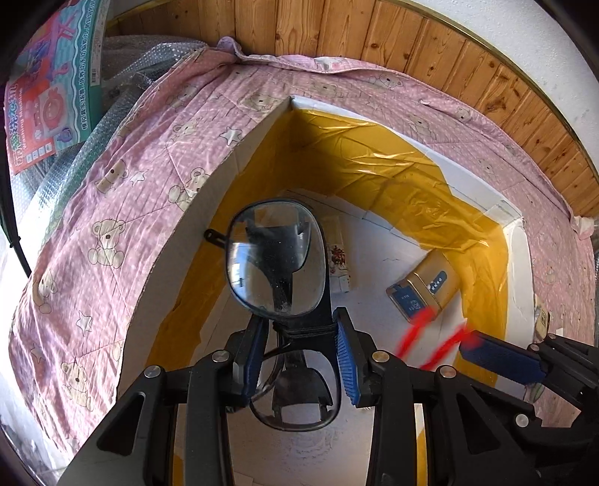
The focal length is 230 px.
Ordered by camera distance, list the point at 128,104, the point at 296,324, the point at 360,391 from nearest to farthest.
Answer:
1. the point at 360,391
2. the point at 296,324
3. the point at 128,104

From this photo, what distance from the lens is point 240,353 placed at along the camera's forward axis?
0.08 meters

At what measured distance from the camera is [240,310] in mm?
196

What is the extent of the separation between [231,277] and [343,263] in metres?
0.13

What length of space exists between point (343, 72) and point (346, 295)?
42.2cm

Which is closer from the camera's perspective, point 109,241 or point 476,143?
point 109,241

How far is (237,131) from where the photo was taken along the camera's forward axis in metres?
0.26

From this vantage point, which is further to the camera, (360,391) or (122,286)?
(122,286)

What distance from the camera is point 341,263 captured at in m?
0.21

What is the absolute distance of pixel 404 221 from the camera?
21.3 cm

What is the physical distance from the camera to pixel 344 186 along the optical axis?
20.6 centimetres

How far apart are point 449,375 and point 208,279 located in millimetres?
148

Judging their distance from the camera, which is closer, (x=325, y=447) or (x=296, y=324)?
(x=296, y=324)

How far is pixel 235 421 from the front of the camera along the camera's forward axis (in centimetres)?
15.8

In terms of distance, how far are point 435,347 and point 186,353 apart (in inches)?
9.20

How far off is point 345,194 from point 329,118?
0.08 meters

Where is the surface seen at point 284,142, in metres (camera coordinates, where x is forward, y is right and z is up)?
(0.167, -0.012, 0.088)

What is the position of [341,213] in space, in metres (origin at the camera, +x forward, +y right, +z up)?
(0.235, 0.045, 0.042)

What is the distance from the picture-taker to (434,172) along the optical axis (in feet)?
0.49

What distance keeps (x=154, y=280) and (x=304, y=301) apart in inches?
2.83

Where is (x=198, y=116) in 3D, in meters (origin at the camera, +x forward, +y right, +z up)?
(0.276, -0.151, 0.204)

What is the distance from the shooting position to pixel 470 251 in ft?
0.63

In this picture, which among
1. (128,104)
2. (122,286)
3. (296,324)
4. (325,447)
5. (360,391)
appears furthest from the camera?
(128,104)
